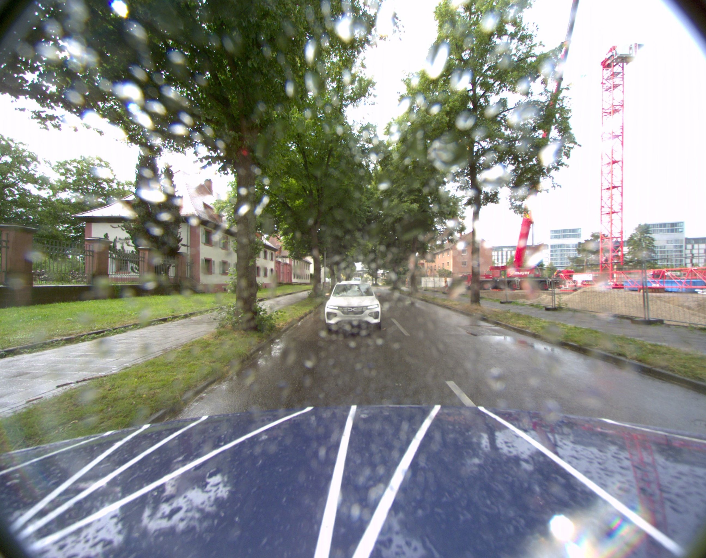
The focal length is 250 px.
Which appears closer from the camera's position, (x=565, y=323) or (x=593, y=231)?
(x=565, y=323)

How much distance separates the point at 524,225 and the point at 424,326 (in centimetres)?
4133

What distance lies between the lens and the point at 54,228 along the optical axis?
84.9 feet

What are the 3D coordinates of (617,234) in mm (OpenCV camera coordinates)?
(47475, -8552, 44731)

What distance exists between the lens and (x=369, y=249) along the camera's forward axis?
254 ft

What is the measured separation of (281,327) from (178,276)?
18.4 meters

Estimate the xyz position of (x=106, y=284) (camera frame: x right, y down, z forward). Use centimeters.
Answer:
(-1494, 15, 1493)

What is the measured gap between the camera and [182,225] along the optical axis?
919 inches

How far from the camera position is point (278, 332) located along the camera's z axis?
7380 millimetres

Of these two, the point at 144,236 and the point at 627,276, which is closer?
the point at 144,236

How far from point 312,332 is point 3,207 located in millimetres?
35118

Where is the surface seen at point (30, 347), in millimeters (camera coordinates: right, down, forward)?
(-6632, 1336, 5075)

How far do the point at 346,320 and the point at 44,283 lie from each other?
18462mm

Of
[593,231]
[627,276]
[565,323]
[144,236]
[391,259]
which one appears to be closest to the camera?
[565,323]

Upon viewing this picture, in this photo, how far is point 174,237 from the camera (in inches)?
786

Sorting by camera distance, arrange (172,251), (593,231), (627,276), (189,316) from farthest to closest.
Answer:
(593,231)
(627,276)
(172,251)
(189,316)

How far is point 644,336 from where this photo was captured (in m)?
6.53

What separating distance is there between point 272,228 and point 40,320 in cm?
1327

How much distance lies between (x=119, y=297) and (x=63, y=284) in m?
2.61

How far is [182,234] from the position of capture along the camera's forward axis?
23.3 m

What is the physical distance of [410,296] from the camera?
2326 cm

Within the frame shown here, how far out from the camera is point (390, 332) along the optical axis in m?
7.73

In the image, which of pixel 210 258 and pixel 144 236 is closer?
pixel 144 236
